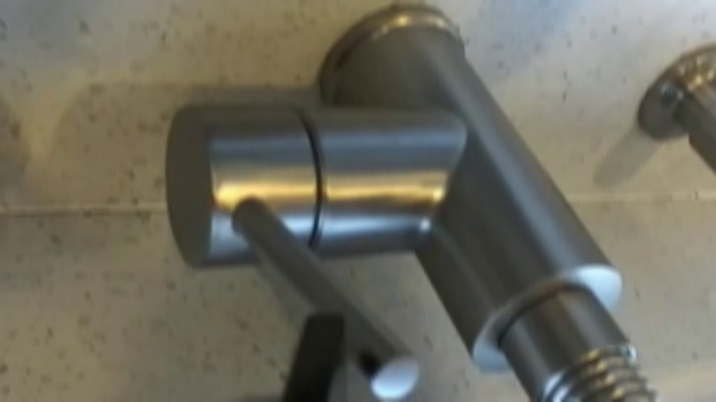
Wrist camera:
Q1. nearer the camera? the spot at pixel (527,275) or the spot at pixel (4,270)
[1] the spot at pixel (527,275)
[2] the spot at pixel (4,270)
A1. 1

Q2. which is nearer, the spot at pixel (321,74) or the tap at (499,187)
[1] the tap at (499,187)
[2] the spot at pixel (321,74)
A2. 1

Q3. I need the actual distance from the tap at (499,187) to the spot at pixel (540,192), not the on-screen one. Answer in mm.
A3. 12 mm

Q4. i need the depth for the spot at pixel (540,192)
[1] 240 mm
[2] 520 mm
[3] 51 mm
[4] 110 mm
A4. 1

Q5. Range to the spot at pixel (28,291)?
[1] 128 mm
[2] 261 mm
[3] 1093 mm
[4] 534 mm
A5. 2

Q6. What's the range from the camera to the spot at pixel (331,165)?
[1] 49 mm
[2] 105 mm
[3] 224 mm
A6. 3

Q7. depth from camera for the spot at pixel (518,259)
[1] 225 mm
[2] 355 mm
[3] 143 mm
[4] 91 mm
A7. 1

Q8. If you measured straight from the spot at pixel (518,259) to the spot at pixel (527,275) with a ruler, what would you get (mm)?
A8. 6 mm

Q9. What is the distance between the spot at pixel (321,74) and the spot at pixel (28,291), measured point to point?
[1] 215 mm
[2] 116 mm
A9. 2

